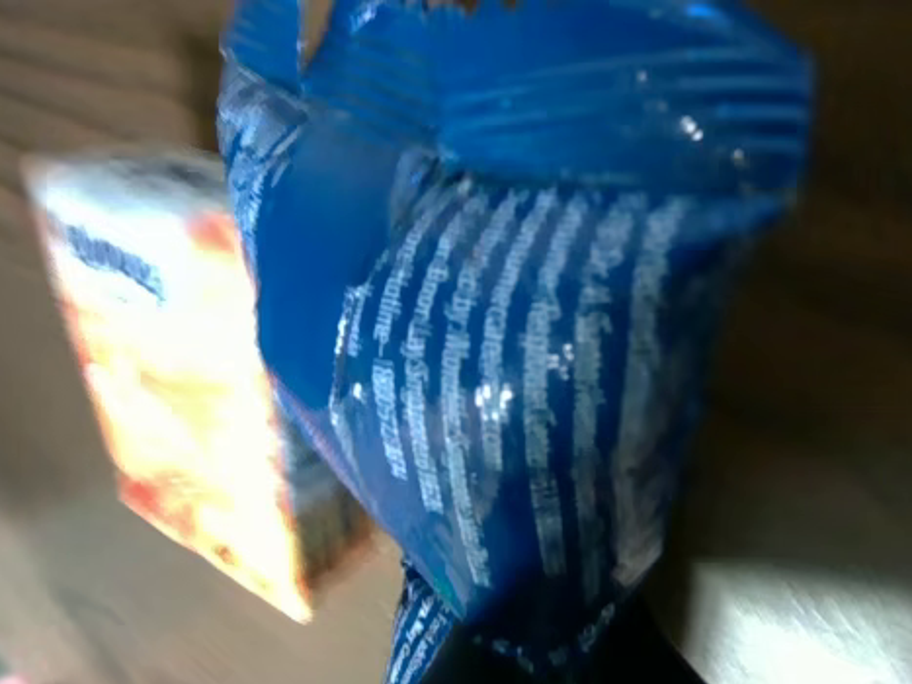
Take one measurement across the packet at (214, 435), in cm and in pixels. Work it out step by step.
True size: about 8.5 cm
Edge pixels: (96, 150), (288, 615)
Size in pixels = sqrt((288 - 96)^2 + (615 - 150)^2) = 503 px
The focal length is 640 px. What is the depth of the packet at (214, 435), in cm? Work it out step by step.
Distance from the camera = focal length * true size / size in pixels = 640 * 8.5 / 503 = 10.8 cm
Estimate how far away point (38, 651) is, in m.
0.44
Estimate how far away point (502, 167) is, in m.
0.06
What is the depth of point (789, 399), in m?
0.07
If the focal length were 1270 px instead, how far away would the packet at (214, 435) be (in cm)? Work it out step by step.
Distance from the camera = focal length * true size / size in pixels = 1270 * 8.5 / 503 = 21.5 cm
